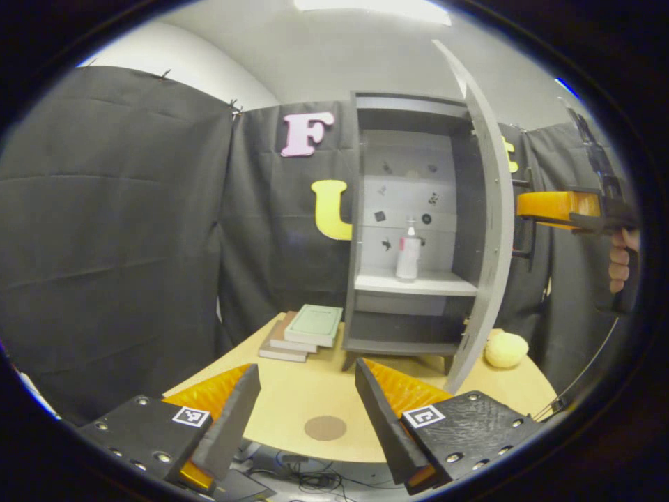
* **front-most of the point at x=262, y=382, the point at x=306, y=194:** The point at x=262, y=382
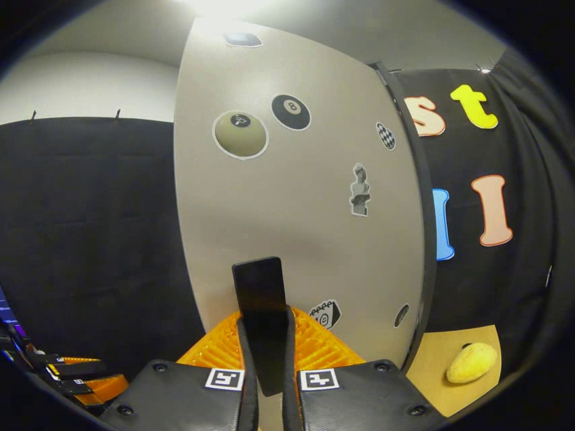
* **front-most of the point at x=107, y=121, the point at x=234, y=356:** The point at x=234, y=356
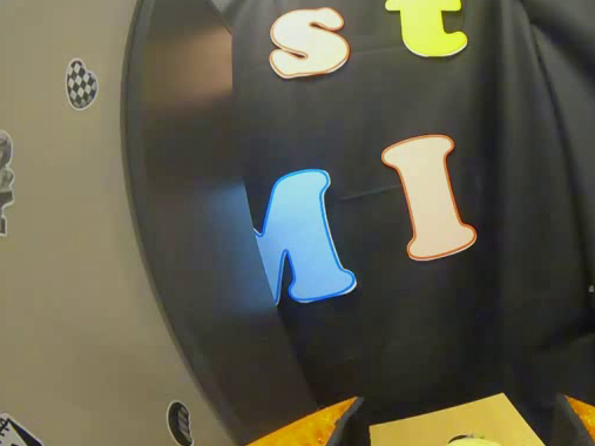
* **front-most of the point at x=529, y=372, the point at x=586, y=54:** The point at x=586, y=54
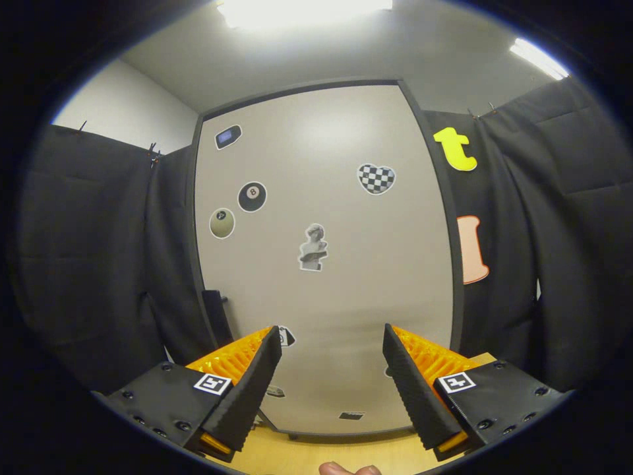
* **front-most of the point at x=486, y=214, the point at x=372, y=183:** The point at x=372, y=183
